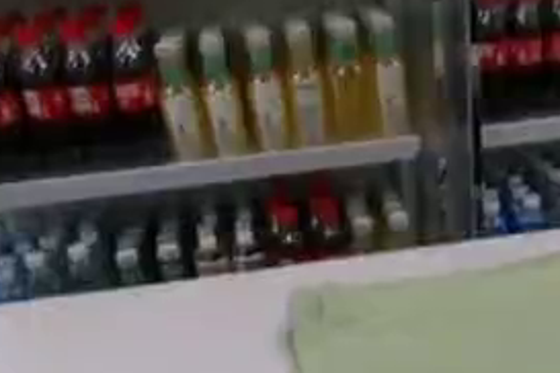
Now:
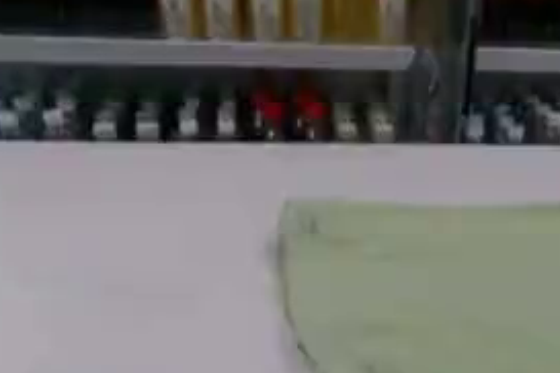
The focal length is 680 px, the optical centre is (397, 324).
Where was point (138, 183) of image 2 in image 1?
[144, 329]
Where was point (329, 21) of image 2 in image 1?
[332, 123]
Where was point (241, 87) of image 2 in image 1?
[255, 196]
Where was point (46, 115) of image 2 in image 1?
[71, 250]
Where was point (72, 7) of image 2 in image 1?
[87, 146]
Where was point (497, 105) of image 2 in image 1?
[510, 178]
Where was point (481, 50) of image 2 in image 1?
[485, 128]
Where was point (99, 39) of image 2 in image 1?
[114, 173]
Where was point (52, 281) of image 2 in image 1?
out of view
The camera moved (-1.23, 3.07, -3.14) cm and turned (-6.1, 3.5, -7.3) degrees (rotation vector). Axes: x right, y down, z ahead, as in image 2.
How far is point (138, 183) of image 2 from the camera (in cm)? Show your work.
Match in image 1: (144, 329)
Lens distortion: small
Corrected for the turn = (144, 329) rotated by (6.1, -3.5, 7.3) degrees = (100, 220)
Disparity in x = 100 − 138 = -38 px
Pixels from centre = 100 − 397 = -297 px
Depth = (focal length × move right − pixels from centre × move ahead) ÷ disparity = (680 × (-1.23) − (-297) × (-3.14)) ÷ (-38) = (-836.4 − 932.58) ÷ (-38) = -1768.98 ÷ (-38) = 46.6 cm
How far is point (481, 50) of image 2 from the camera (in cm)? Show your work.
Match in image 1: (485, 128)
Lens distortion: small
Corrected for the turn = (485, 128) rotated by (6.1, -3.5, 7.3) degrees = (475, 59)
Disparity in y = 59 − 50 = 9 px, too small to triangulate
Estimated depth ≈ 122.0 cm
